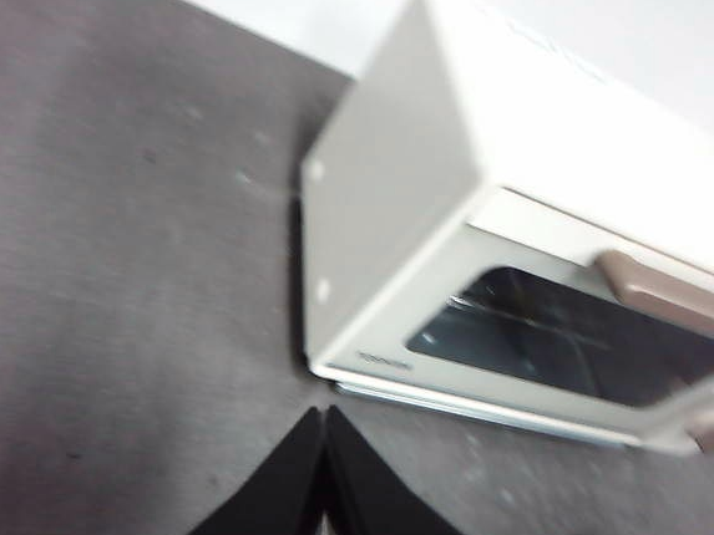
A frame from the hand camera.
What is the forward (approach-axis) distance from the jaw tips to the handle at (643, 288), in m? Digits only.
0.141

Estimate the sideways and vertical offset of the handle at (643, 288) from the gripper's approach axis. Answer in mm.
right 146 and down 22

